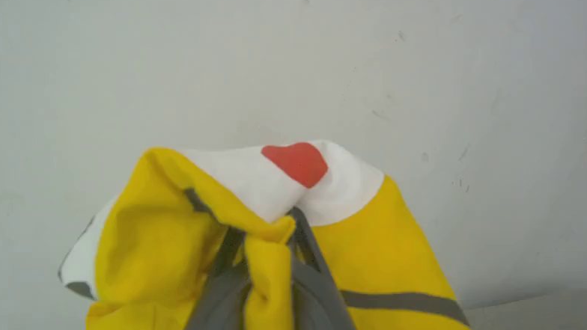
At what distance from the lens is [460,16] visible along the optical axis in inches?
15.91

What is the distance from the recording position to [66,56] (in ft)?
1.178

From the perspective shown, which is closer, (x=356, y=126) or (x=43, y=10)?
(x=43, y=10)

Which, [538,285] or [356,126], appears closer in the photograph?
[356,126]

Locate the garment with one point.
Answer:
[141, 263]

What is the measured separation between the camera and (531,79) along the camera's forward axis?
457 mm

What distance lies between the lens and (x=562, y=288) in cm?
71.9

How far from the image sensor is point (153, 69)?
15.01 inches

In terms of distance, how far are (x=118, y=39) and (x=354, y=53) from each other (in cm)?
24.4

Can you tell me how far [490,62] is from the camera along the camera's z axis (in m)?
0.438

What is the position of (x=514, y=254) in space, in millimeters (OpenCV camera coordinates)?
(377, 154, 636)

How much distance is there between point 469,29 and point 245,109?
265 millimetres

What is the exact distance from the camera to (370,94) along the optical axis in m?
0.436

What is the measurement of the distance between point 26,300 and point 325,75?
447mm

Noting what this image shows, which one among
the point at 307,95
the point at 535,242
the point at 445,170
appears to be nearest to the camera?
the point at 307,95

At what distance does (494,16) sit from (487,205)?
28.0 cm

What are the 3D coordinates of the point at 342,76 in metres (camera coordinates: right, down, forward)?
(0.055, -0.099, 0.419)

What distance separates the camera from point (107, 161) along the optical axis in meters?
0.428
